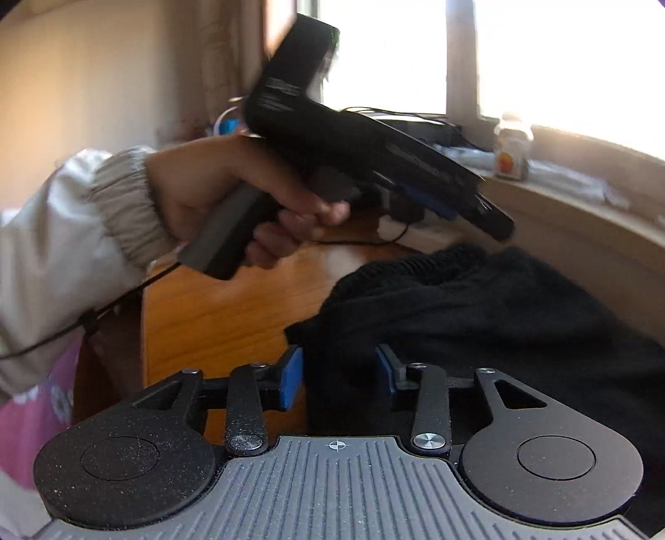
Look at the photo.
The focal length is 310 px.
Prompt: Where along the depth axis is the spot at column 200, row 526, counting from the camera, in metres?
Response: 0.034 m

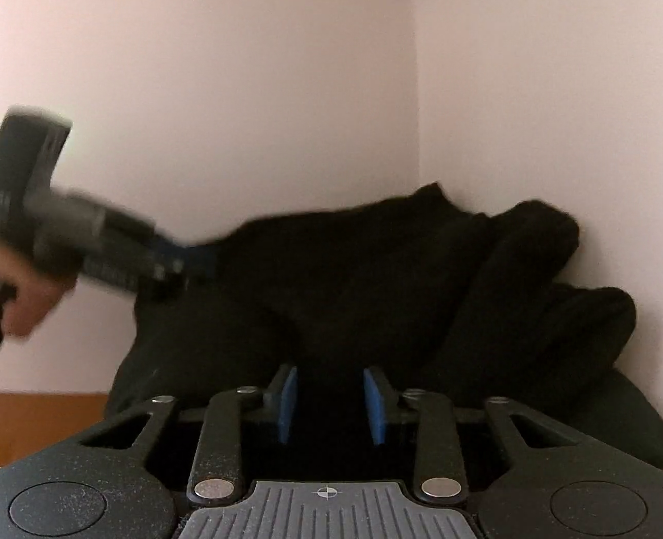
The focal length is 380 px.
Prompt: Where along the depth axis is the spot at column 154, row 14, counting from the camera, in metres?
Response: 0.348 m

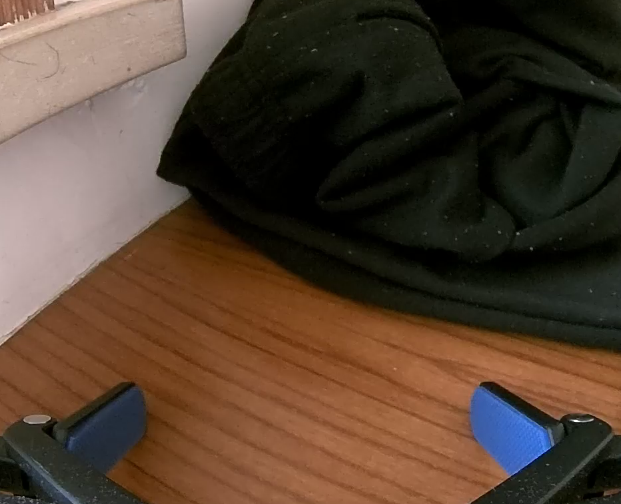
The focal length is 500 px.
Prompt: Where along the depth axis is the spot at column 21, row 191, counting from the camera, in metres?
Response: 0.165 m

